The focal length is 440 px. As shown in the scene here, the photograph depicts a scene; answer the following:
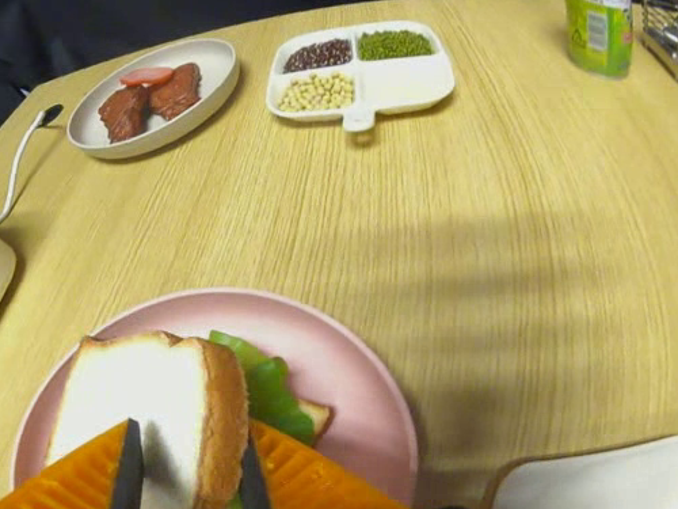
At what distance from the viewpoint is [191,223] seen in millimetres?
305

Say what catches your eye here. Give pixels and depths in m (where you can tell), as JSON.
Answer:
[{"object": "leafy greens", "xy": [274, 391], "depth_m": 0.186}, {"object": "empty white tray", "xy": [605, 506]}, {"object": "round pink plate", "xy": [361, 378], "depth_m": 0.186}]

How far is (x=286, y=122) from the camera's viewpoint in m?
0.35

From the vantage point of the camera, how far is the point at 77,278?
0.961 ft

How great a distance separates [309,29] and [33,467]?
0.55 meters

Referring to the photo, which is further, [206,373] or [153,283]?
[153,283]

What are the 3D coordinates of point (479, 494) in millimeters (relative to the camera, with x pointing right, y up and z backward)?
(74, -118, -165)

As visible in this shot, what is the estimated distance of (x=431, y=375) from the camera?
8.15 inches

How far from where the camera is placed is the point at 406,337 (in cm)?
22.3

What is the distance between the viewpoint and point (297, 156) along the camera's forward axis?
1.066 feet

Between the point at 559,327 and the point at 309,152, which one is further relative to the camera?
the point at 309,152

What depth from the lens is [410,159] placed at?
0.30 meters

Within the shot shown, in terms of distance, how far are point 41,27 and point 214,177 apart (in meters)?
0.80

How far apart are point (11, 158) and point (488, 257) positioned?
1.887 ft

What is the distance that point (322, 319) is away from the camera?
0.19m

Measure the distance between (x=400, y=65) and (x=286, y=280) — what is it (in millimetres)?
231

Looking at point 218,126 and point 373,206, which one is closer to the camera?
point 373,206

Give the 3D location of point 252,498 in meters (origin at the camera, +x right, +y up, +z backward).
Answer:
(-0.016, -0.068, -0.093)
